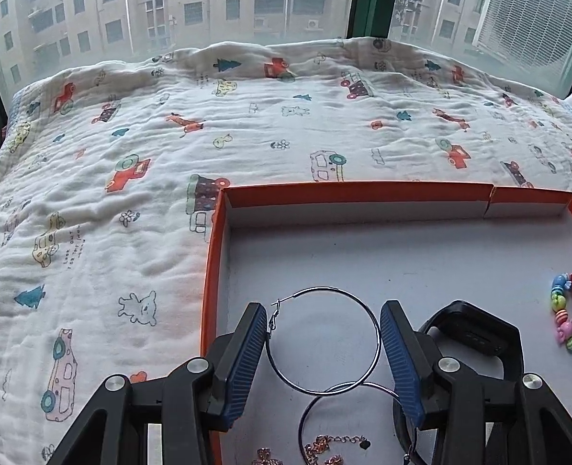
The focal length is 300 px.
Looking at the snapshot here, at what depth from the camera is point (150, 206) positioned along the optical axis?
0.615 feet

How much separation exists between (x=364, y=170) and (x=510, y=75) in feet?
1.614

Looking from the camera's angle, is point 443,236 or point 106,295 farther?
point 443,236

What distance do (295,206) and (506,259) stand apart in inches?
5.91

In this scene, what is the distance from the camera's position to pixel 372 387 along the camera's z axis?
0.118m

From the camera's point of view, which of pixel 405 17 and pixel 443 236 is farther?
pixel 405 17

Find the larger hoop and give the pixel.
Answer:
(322, 340)

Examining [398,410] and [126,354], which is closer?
[398,410]

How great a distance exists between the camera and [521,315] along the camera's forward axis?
134mm

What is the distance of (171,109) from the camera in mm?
261

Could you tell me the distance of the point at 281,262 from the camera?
0.163 meters

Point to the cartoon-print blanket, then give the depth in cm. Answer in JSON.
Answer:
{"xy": [130, 166], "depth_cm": 21.2}

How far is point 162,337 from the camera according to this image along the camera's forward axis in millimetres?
135

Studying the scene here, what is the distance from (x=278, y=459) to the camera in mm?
98

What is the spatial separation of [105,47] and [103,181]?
0.249 meters

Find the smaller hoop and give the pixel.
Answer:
[351,434]

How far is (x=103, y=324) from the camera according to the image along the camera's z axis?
0.449ft

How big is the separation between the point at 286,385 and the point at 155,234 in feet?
0.392

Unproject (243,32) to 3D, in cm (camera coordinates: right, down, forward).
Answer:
(-6.4, -26.1, 32.1)

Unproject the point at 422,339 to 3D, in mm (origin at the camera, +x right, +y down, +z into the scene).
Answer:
(45, 37, 87)
